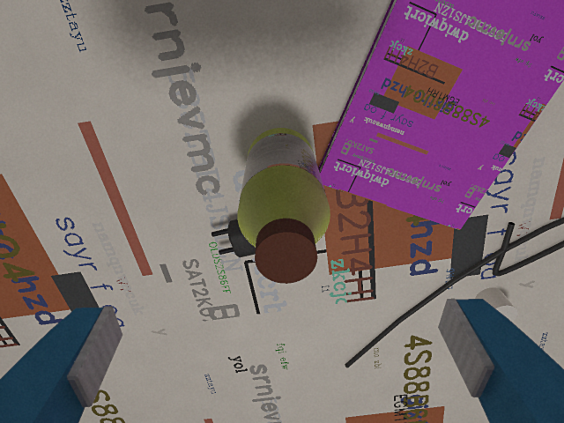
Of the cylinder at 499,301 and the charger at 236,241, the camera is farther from the cylinder.
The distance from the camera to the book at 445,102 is 25.8 centimeters.
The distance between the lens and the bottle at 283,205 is 18.3 centimeters.
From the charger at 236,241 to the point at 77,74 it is 16.6 centimeters.
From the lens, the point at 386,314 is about 37.1 centimeters away.
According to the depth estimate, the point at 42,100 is 26.3 centimeters from the camera.
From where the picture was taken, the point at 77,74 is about 25.5 centimeters away.
